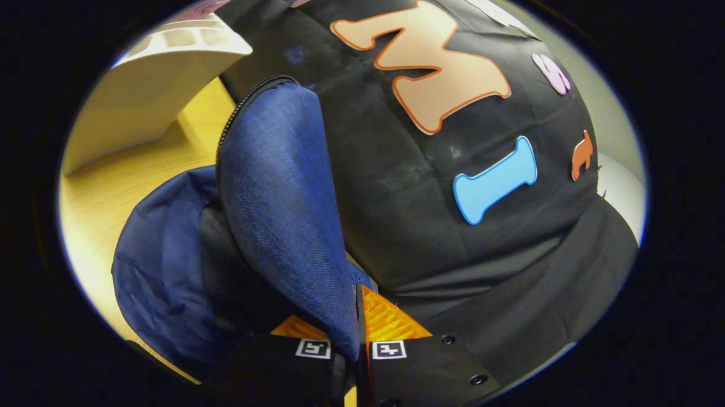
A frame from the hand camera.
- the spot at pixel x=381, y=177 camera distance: 438 millimeters
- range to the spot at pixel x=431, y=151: 405 millimeters
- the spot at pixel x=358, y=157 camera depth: 420 millimeters
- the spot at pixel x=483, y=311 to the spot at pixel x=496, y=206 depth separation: 106 millimeters
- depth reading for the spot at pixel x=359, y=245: 526 millimeters
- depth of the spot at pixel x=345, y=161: 425 millimeters
